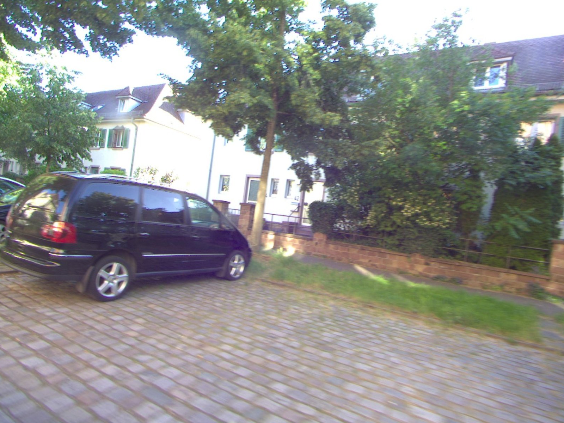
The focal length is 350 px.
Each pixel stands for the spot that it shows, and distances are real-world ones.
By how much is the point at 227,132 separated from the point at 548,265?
9.08m

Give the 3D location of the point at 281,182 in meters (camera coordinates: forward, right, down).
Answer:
(18.01, -0.01, -1.45)

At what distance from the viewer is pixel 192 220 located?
6.05m

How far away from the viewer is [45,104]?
48.3ft

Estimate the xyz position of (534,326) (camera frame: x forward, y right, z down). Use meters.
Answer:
(5.74, 4.09, 1.79)

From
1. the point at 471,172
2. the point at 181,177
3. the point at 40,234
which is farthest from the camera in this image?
the point at 181,177

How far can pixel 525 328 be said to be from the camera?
539cm

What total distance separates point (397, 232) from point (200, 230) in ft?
23.9

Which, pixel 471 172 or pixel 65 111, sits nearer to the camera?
pixel 471 172

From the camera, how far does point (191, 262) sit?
6.02 m

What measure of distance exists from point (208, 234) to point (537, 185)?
359 inches

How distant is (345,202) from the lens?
12.4 metres

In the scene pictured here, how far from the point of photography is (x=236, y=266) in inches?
284

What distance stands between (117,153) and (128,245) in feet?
74.6

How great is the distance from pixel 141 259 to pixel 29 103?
13166 millimetres

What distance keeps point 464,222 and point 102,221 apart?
33.5 ft

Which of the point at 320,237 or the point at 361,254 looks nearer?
the point at 361,254

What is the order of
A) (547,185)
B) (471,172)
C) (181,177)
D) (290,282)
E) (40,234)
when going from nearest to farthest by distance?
(40,234) → (290,282) → (547,185) → (471,172) → (181,177)

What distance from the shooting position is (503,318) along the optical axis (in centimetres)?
576

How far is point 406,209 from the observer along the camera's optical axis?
32.5 ft

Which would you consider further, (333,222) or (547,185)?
(333,222)

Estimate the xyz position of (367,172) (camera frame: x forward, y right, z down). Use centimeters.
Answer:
(1246, 301, -132)

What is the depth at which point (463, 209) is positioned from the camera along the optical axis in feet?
35.9
